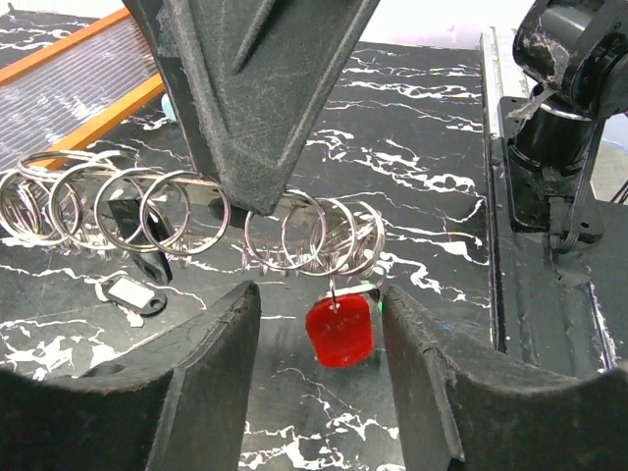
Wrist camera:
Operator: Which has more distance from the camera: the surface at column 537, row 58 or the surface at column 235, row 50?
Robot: The surface at column 537, row 58 is the more distant one.
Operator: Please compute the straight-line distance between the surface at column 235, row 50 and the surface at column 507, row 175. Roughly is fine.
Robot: 33 centimetres
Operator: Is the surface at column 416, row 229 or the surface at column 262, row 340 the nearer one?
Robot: the surface at column 262, row 340
